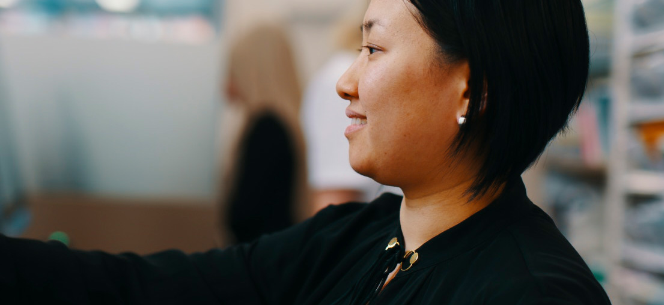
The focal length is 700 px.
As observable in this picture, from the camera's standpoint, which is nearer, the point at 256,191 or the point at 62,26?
the point at 256,191

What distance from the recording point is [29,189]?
235cm

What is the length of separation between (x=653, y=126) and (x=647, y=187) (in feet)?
0.76

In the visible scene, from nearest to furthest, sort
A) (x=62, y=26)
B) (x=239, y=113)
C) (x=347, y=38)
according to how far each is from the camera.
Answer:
(x=347, y=38) < (x=239, y=113) < (x=62, y=26)

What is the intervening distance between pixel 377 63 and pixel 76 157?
179 cm

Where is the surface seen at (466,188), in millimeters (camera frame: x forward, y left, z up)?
(814, -154, -42)

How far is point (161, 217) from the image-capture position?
2.48 meters

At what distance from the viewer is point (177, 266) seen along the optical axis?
996mm

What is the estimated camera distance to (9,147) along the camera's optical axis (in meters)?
2.01

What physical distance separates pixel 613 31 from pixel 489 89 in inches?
94.0

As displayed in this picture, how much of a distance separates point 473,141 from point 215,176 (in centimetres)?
183

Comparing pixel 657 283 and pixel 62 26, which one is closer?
pixel 657 283

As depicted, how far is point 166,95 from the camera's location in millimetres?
2402

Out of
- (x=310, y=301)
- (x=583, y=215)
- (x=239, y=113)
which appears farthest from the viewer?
(x=239, y=113)

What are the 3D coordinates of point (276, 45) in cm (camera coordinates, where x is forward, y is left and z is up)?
(247, 20, 38)

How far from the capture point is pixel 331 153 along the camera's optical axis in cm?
213

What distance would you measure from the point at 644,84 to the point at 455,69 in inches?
81.3

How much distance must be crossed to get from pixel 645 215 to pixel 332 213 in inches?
73.8

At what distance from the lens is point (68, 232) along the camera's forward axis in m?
2.42

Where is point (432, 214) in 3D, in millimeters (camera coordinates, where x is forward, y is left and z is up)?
(836, -119, -74)

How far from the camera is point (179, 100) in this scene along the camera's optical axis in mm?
2419

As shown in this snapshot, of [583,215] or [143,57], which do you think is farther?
[583,215]

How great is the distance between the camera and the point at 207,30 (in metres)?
6.33
